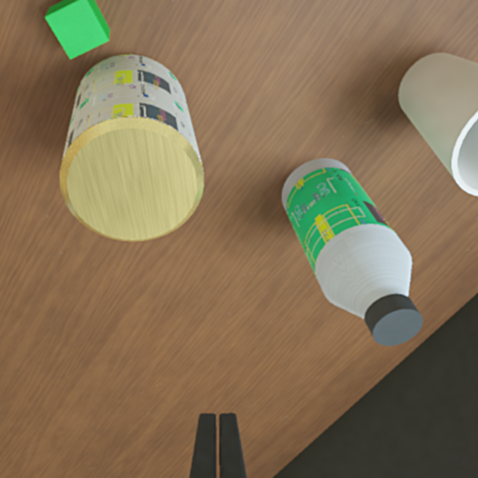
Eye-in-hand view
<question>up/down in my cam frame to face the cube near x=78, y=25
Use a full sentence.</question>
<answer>Pointing the TCP at the cube near x=78, y=25 means moving it in the image up.</answer>
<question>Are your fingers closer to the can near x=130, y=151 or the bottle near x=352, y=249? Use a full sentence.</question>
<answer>The hand is nearer to either the can near x=130, y=151 or the bottle near x=352, y=249, and that one is the can.</answer>
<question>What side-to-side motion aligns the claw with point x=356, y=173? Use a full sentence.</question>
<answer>Taken left-right from the claw, point x=356, y=173 is located 11.3 cm right.</answer>
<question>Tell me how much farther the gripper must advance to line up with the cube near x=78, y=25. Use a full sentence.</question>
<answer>Ignoring sideways offset, the cube near x=78, y=25 is ahead of the fingertips along the gripper's axis by 22.9 cm.</answer>
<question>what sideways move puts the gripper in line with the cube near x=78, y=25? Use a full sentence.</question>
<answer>Compared with the fingertips, the cube near x=78, y=25 sits off to the side by 7.8 cm left.</answer>
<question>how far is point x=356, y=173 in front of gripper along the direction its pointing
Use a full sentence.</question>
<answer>Measured along the approach axis, the fingertips are short of point x=356, y=173 by 29.5 cm.</answer>
